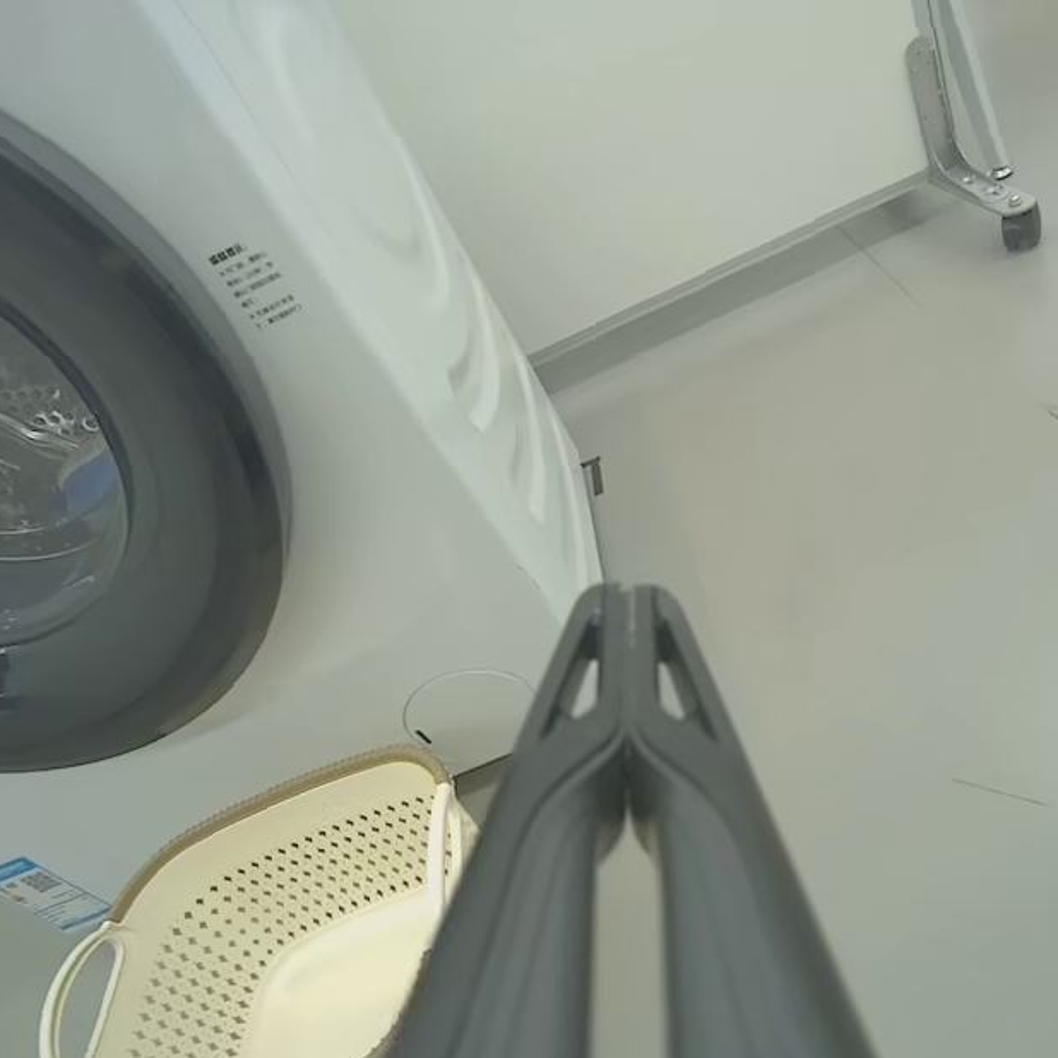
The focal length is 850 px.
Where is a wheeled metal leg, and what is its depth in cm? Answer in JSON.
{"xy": [957, 177], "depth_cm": 106.2}
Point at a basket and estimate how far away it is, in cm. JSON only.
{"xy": [273, 921], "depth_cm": 67.4}
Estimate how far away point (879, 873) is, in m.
0.541
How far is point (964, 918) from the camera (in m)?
0.499
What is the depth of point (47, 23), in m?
0.371
